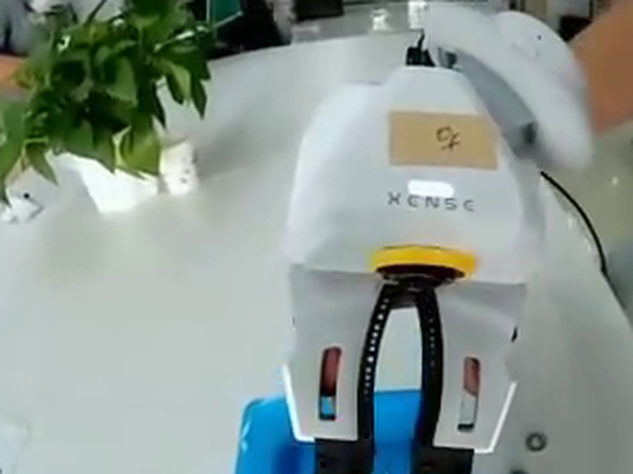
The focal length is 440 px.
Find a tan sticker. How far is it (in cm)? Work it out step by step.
Position in the image: (423, 136)
Edge pixels: (388, 137), (493, 141)
Size in pixels = √((493 - 388)² + (141 - 137)²) = 105 px
True size ≈ 2.4 cm
Depth = focal length × true size / size in pixels = 440 × 2.4 / 105 = 10.1 cm
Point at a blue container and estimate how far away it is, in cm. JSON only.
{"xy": [274, 464], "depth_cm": 28.0}
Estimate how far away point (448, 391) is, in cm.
15.2
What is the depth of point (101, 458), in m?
0.289
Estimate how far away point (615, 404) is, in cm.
30.1
